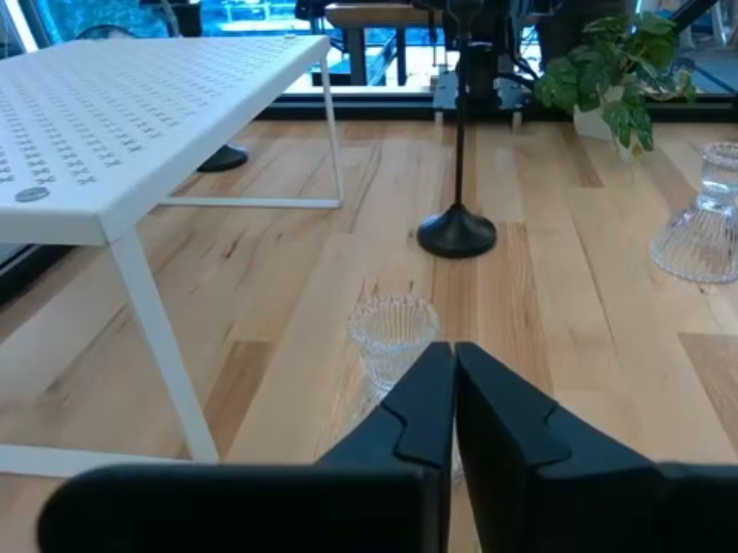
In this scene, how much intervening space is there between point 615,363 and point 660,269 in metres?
0.13

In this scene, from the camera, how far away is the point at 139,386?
32.7cm

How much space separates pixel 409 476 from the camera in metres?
0.04

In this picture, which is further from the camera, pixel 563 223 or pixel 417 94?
pixel 417 94

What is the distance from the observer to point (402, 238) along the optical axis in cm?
45.5

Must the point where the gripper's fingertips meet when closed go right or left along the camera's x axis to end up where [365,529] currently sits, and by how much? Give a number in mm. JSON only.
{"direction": "left", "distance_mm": 19}

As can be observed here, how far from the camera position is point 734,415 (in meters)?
0.27

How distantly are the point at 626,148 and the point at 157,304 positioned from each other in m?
0.52

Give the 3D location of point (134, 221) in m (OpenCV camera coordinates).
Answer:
(-0.083, -0.019, 0.184)

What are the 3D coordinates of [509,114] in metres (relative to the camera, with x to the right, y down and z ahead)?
(0.204, -0.234, 0.706)

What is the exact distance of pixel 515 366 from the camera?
12.39 inches

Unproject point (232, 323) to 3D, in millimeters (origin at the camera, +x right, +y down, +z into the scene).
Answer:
(-99, 34, 373)

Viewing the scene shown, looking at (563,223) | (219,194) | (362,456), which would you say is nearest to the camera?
(362,456)

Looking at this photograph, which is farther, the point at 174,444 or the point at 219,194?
the point at 219,194

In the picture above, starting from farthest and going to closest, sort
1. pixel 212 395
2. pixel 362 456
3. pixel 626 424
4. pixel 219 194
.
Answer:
pixel 219 194 > pixel 212 395 > pixel 626 424 > pixel 362 456

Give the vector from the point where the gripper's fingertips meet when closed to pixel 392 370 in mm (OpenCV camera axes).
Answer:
(-7, 26, 134)

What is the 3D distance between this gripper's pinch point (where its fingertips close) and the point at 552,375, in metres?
0.22

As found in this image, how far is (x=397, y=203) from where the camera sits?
20.24 inches

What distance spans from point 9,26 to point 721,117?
5204mm

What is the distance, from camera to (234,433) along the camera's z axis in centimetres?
29.0

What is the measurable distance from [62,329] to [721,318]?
0.48 metres

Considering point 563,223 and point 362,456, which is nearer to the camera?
point 362,456

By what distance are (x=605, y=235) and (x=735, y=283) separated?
11.0 cm

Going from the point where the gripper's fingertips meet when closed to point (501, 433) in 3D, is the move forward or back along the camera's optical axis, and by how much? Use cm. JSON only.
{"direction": "back", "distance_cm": 4.1}

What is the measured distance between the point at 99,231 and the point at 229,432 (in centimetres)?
15.9

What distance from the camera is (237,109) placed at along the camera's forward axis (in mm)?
265

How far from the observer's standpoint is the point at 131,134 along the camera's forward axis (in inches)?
9.10
